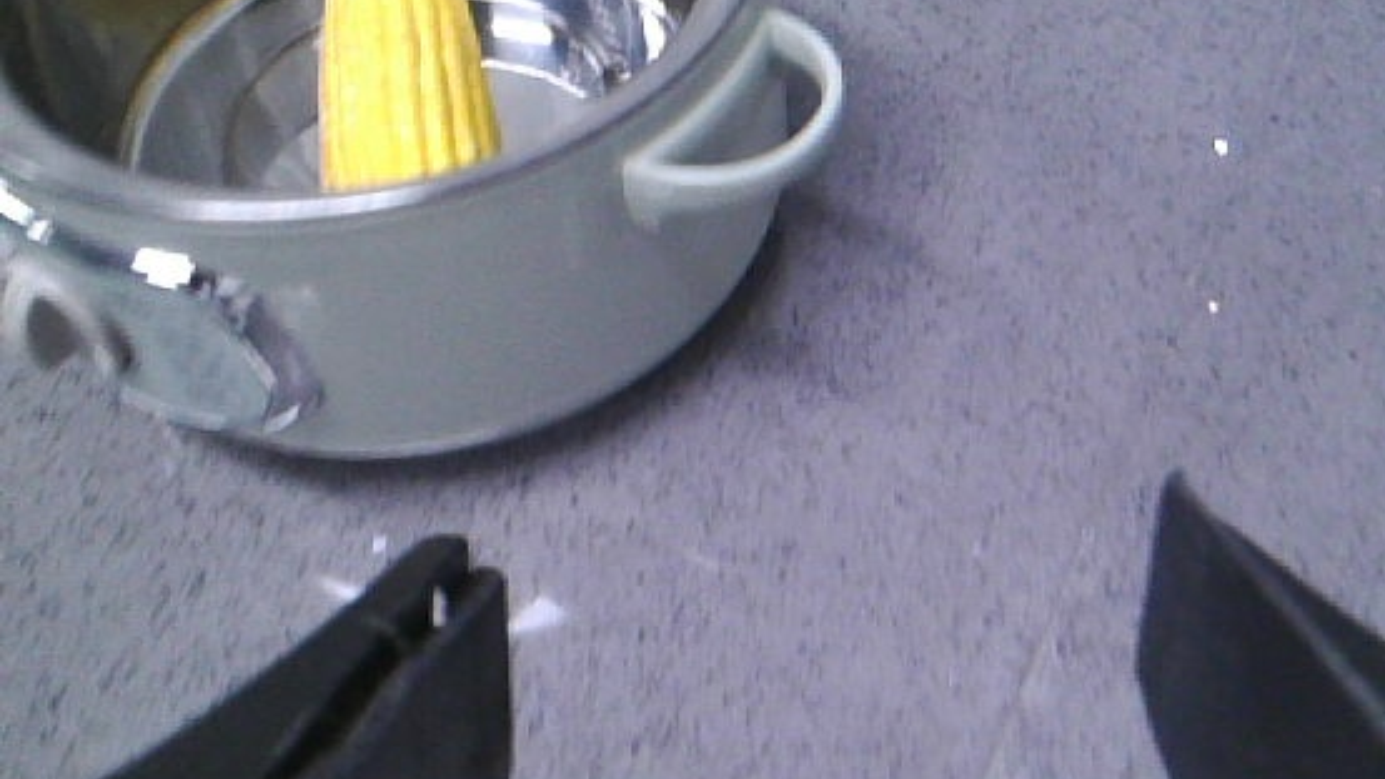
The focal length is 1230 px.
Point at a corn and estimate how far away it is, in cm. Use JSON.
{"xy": [404, 103], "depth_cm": 36.0}
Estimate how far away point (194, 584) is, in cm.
37.1
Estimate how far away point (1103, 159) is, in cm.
48.0
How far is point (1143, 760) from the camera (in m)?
0.346
